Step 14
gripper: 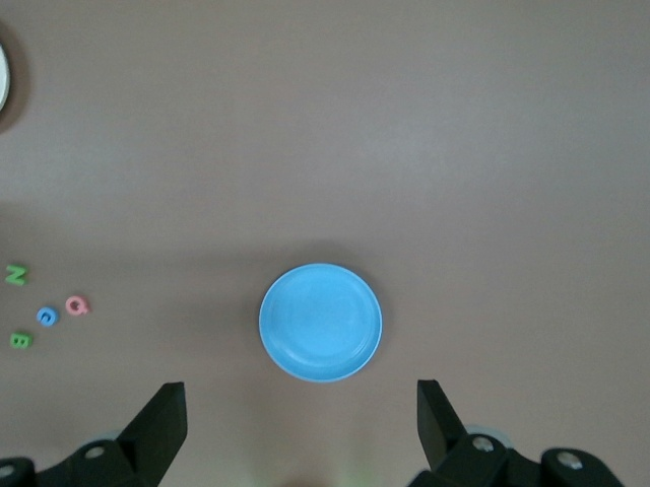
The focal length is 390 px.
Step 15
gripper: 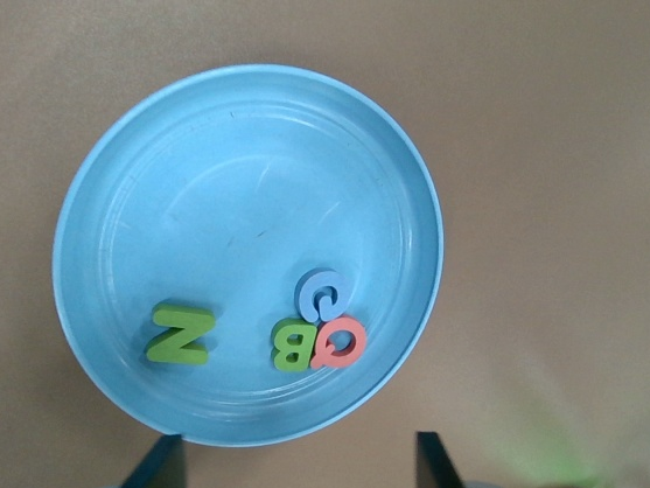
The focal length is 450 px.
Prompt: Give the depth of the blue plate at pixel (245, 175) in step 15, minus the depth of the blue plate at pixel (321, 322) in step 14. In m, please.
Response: -0.425

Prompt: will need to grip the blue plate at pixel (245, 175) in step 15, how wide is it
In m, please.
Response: 0.196

